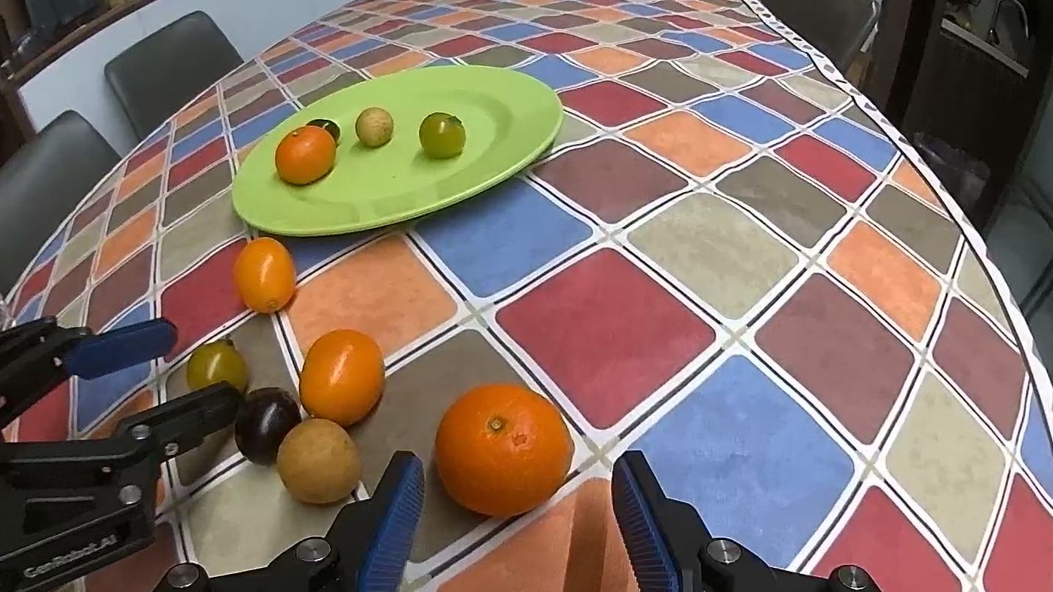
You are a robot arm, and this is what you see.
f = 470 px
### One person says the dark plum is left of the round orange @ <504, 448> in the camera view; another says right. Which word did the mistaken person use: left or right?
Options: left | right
right

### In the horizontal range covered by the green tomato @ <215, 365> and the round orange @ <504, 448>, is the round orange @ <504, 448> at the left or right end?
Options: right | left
right

